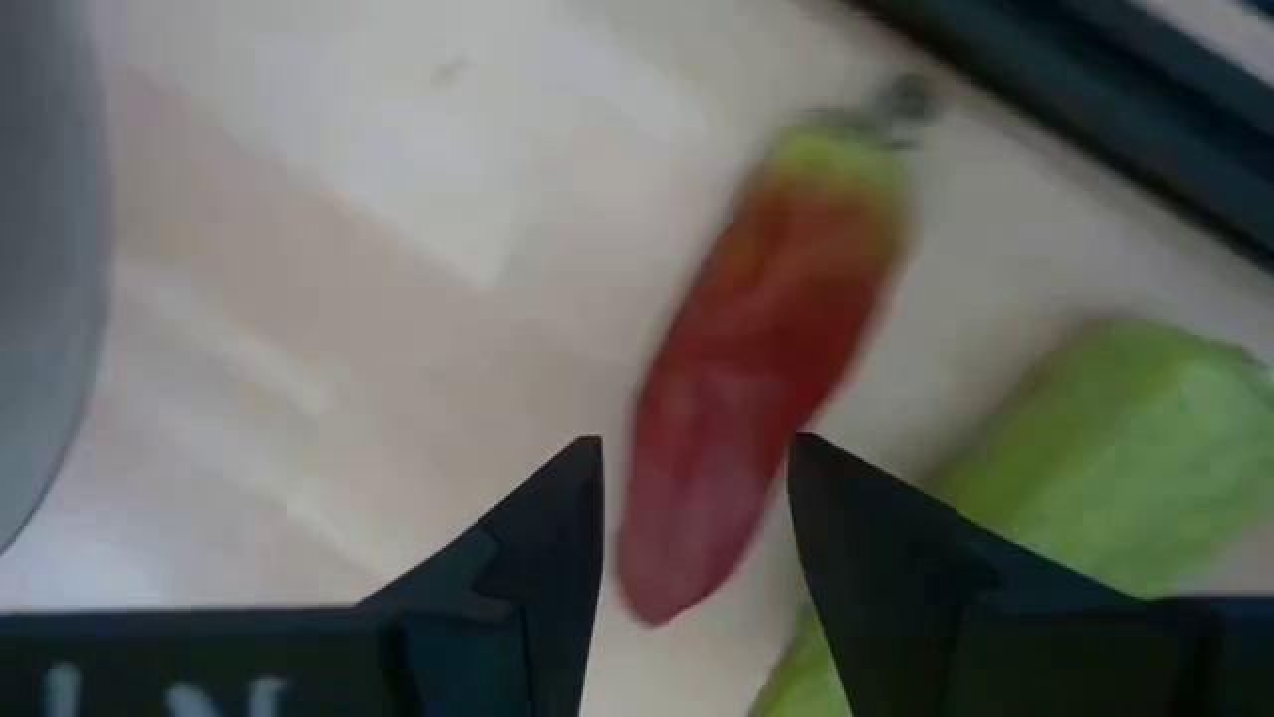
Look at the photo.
### Which is it in the photo: is the red pepper @ (747, 369) to the left or to the right of the green pepper @ (1085, 469)? Return JSON.
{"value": "left"}

### With an aperture of 0.02 m, is the gripper too narrow for the red pepper @ (747, 369)? Return JSON.
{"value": true}

